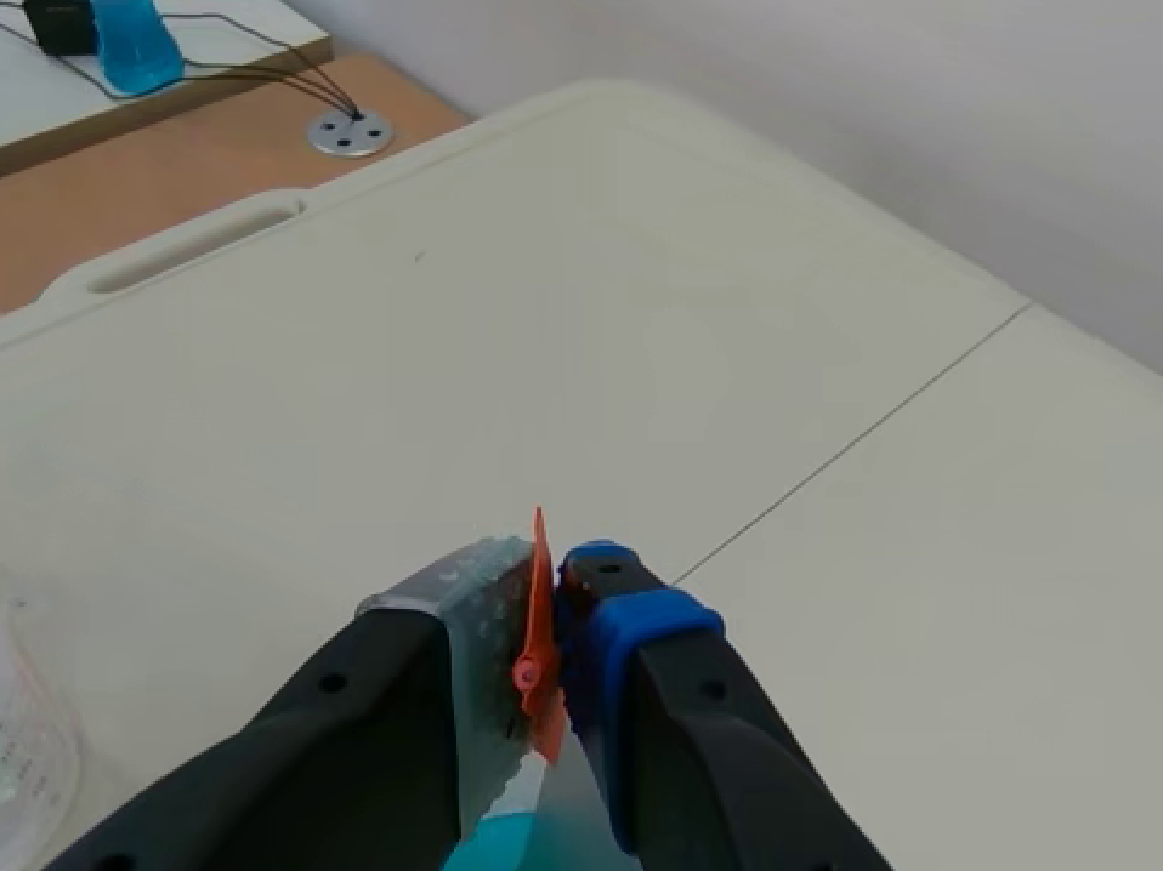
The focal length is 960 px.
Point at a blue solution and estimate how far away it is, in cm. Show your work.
Position in the image: (139, 57)
Opposite edges: (99, 44), (163, 23)
Span in pixels = √((163 − 99)² + (44 − 23)²) = 67 px
Physical span ≈ 5.8 cm
Distance = focal length × physical span / span in pixels = 960 × 5.8 / 67 = 83.1 cm
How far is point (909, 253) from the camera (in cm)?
45.5
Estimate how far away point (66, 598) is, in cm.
30.9
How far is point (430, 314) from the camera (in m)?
0.403
